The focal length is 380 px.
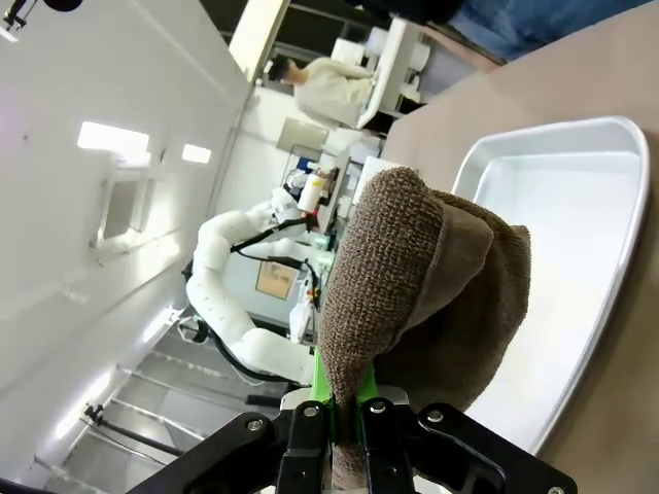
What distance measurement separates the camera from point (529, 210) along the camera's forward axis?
362 millimetres

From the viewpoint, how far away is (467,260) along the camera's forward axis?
4.27 inches

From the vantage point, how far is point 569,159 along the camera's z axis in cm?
29.4

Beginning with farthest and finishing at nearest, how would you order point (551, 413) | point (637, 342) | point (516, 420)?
point (516, 420) → point (551, 413) → point (637, 342)

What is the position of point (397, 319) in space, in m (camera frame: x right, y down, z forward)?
(0.022, 0.017, 0.104)

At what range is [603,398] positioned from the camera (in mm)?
185

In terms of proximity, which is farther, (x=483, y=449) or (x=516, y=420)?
(x=516, y=420)

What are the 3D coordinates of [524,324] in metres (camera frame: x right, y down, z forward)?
(0.197, 0.064, 0.323)

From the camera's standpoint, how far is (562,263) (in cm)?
28.2

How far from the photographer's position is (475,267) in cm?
11.1

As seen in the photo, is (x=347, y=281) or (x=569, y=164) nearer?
(x=347, y=281)

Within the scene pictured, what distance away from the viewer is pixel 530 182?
372mm

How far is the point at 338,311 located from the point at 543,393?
252 mm

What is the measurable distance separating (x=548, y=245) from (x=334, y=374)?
0.979 ft

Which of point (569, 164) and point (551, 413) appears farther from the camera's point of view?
point (569, 164)

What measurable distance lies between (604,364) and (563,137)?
0.213m

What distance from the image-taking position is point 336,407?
0.112 metres

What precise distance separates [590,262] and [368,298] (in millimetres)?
241

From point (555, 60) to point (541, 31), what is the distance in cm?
19.6

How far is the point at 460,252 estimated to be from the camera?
107mm

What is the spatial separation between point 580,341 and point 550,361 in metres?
0.041

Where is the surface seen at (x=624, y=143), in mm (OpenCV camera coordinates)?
(231, -87, 208)

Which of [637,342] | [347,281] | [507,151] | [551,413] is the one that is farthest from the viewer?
[507,151]
